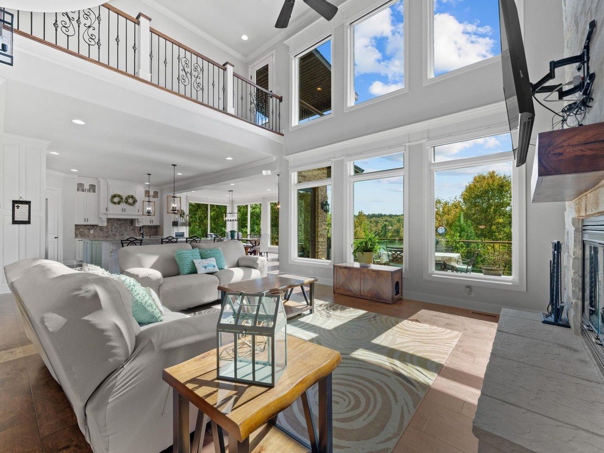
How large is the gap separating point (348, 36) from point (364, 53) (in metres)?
0.52

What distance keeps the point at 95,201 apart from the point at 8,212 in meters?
4.52

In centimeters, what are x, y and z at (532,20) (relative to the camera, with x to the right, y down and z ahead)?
(297, -266, 354)

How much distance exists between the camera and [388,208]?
4.97 metres

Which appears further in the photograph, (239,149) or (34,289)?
(239,149)

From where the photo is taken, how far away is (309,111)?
255 inches

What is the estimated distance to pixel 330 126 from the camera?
5741 mm

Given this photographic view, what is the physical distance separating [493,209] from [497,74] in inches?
71.9

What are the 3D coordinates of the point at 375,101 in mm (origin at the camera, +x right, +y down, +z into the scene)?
(1331, -2255, 5045)

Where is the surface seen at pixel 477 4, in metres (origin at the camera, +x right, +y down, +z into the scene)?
(2.54, -3.21, 4.00)

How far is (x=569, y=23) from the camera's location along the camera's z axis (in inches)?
79.2

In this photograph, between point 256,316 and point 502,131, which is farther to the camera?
point 502,131

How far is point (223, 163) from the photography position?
7.07m

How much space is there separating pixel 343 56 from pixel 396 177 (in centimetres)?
269

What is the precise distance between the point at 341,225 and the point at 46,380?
4470 millimetres

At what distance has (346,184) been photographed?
5.49m

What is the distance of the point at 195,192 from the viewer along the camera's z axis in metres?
11.8

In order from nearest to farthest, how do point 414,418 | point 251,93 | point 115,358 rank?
point 115,358 → point 414,418 → point 251,93

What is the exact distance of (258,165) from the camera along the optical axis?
7015mm

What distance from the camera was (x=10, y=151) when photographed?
5.09 m

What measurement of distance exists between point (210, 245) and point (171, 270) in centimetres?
76

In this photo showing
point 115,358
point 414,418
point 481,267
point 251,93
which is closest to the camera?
point 115,358

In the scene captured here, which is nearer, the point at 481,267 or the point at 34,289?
the point at 34,289
